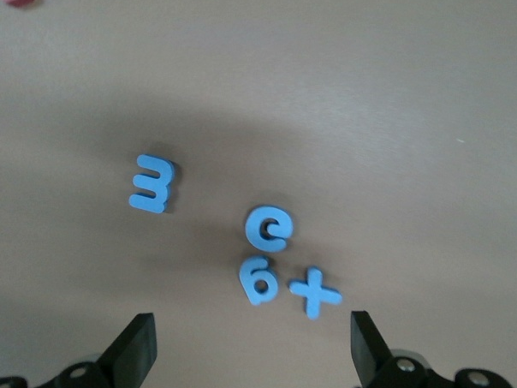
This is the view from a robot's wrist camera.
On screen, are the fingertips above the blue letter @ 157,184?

No

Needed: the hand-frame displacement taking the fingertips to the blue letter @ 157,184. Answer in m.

Left by 0.068 m; up by 0.061 m; forward by 0.066 m

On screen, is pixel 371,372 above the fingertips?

No

